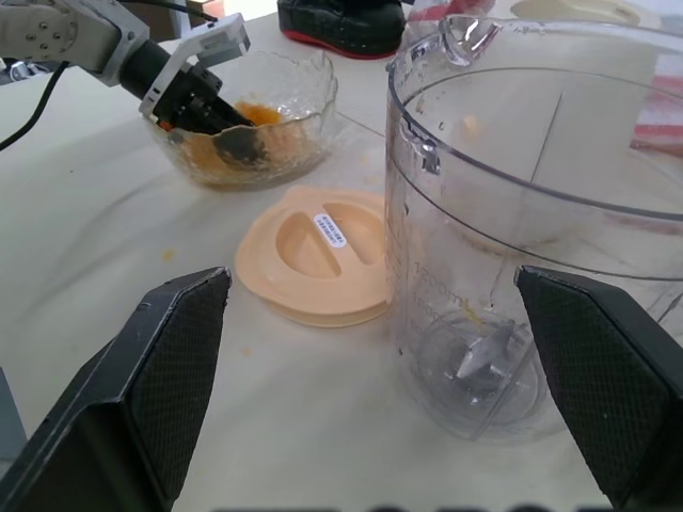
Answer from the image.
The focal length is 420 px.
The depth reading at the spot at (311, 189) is 33.9 centimetres.
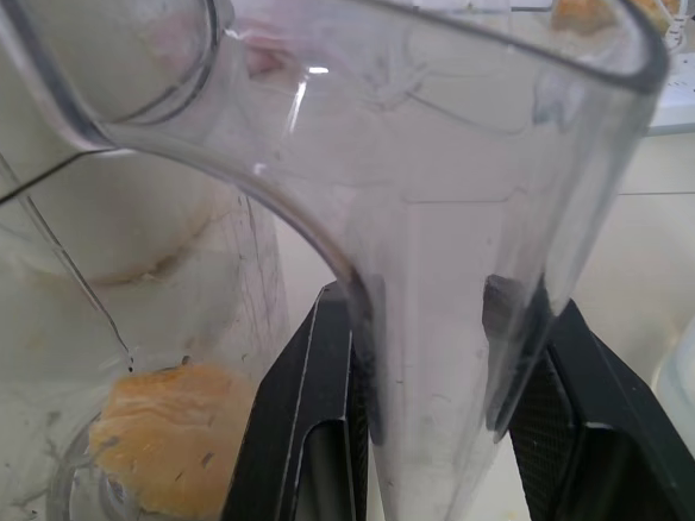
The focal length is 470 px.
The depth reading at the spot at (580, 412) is 6.0 centimetres.
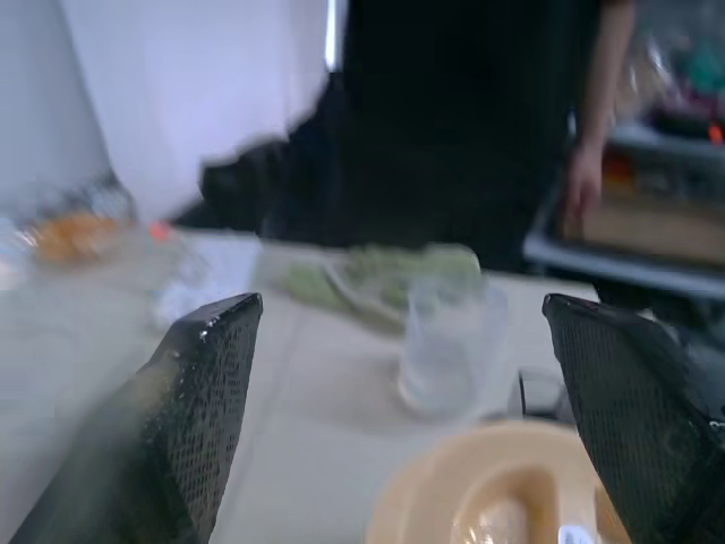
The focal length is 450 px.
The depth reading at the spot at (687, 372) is 6.2 centimetres.
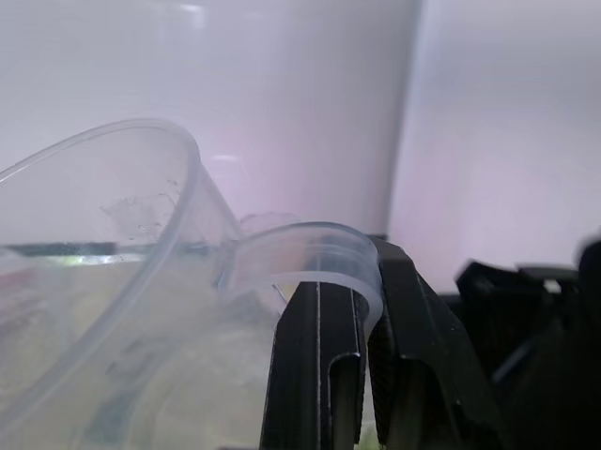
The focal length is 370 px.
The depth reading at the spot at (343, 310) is 6.6 centimetres.
